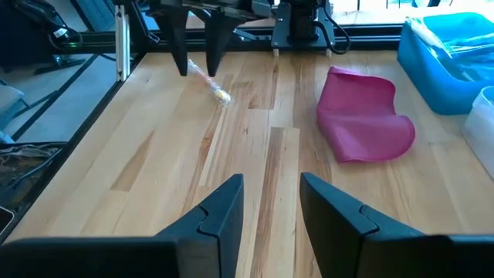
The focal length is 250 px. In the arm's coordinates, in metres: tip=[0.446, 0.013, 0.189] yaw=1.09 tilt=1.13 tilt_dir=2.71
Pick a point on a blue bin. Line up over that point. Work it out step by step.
Blue bin: pixel (448, 93)
Where the gripper would land: below the picture
Offset right in the picture: about 0.248 m
Offset up in the picture: about 0.223 m
Picture right, in the arm's axes = (cos(yaw), sin(yaw)) = (cos(1.09), sin(1.09)) = (0.462, 0.887)
Picture up, in the arm's axes = (-sin(yaw), cos(yaw)) = (-0.887, 0.462)
Move = offset right * picture right + offset up * picture up = 0.248 * (0.462, 0.887) + 0.223 * (-0.887, 0.462) = (-0.083, 0.323) m
Goal = tip + move = (0.446, 0.013) + (-0.083, 0.323) = (0.363, 0.336) m
Distance to move = sqrt((-0.083)^2 + 0.323^2) = 0.333 m
Lined up before the move (within 0.02 m)? 0.333 >= 0.02, so no
